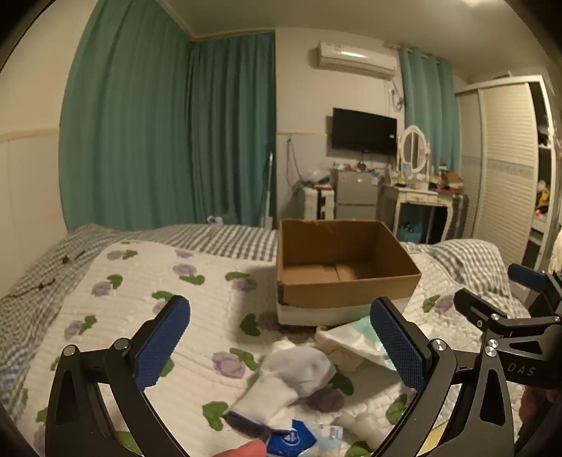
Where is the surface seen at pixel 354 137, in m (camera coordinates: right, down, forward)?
(0.766, -0.991, 1.934)

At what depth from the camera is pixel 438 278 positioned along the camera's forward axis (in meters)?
0.36

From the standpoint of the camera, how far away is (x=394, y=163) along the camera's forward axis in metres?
2.00

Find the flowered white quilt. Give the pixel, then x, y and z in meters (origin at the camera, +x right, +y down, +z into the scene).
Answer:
(141, 281), at (-0.232, 0.077, 0.308)

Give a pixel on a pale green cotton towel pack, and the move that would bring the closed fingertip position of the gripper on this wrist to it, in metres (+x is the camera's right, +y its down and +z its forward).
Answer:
[355,341], offset (0.090, 0.089, 0.092)

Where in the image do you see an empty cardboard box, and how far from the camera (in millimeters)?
(348, 292), 272 millimeters

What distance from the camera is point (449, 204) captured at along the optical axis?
5.594 feet

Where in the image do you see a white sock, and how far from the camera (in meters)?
(292, 376), 0.195 meters

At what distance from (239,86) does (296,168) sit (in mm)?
1103

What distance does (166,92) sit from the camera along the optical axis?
1385 millimetres

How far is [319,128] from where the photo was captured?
197.7 cm

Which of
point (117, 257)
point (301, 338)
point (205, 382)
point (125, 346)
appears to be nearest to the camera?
point (125, 346)

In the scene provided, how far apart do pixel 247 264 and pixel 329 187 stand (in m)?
1.50

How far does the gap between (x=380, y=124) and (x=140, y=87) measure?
219.5 cm

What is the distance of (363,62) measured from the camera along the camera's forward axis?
1560 mm

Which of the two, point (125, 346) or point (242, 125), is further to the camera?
point (242, 125)

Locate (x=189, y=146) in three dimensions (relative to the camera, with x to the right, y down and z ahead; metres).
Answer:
(-0.941, -0.949, 2.005)

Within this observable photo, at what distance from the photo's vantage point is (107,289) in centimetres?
26.9

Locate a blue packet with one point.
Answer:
[290, 439]

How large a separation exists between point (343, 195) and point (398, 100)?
141.3cm

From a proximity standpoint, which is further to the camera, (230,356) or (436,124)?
(436,124)

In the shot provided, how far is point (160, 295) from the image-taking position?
0.968 feet
